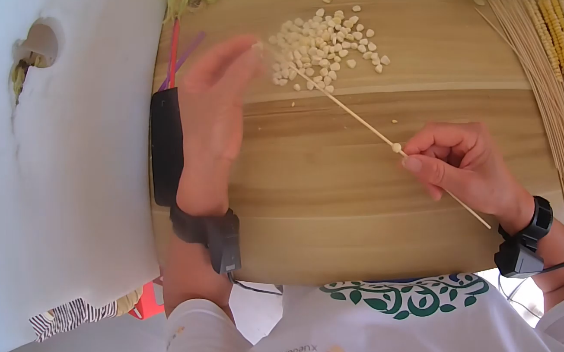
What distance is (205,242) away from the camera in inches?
10.31

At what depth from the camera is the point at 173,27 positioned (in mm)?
349

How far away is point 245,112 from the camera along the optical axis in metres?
0.322

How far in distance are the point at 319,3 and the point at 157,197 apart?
0.347m

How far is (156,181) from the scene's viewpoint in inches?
14.00

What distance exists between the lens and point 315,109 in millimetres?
298

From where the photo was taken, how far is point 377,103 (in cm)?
27.6

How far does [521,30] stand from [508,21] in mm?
25

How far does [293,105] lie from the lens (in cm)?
30.4

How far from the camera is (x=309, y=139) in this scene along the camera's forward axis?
302 mm

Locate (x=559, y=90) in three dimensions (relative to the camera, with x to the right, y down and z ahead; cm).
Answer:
(36.7, -10.2, 19.0)

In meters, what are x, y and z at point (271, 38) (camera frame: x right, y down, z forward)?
(-0.019, -0.172, 0.303)

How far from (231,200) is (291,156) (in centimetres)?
9.9

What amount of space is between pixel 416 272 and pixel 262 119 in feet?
0.866

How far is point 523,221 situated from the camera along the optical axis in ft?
0.579

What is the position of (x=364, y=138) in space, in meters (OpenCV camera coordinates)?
(0.092, -0.041, 0.285)

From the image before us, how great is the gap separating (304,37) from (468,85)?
0.686ft

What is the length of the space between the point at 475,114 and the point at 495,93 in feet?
0.136
